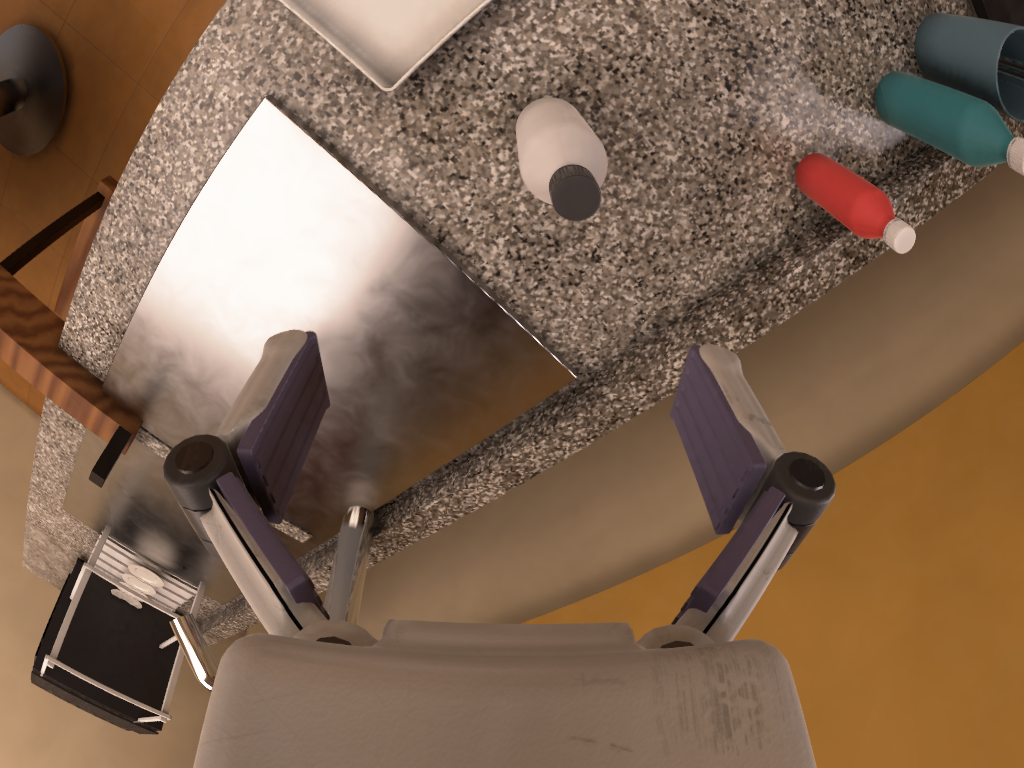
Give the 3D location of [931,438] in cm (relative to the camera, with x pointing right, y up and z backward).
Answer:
(68.6, -8.9, -65.5)

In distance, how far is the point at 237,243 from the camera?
1.746 ft

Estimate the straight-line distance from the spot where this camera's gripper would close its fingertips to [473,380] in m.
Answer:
0.54

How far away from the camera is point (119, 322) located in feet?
1.99

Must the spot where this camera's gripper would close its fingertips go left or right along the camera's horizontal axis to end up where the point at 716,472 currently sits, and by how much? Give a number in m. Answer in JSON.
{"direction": "right", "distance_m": 0.049}

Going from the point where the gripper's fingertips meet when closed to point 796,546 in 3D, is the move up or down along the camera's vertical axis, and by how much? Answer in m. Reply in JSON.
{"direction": "down", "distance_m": 0.038}

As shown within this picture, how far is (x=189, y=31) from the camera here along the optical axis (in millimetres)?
1025

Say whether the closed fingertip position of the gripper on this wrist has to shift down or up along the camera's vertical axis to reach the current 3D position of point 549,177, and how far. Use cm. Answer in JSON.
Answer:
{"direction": "up", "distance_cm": 14.0}

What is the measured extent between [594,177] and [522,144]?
6.9 cm

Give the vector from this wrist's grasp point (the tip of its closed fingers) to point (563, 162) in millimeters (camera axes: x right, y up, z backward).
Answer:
(37, 148, -196)

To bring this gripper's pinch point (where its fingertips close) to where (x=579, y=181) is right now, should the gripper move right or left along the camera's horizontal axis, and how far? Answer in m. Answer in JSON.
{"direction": "right", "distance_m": 0.044}

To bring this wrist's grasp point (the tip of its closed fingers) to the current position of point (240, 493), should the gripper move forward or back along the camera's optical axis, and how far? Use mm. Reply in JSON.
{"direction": "back", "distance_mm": 53}

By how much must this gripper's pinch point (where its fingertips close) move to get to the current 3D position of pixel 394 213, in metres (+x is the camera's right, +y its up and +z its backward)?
(-0.122, 0.177, -0.385)

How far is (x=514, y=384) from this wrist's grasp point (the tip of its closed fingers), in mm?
538

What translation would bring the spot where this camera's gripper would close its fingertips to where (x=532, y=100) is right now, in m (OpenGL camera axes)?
(0.023, 0.277, -0.325)

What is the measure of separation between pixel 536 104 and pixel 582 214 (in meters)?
0.20

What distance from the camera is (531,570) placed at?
129.9 cm

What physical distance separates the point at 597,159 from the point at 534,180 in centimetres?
4.9

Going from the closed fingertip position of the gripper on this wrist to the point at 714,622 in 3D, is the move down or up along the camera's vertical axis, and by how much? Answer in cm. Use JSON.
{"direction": "down", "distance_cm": 4.3}

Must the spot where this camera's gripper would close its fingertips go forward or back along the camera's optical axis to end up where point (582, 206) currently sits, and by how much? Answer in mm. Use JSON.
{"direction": "forward", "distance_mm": 178}
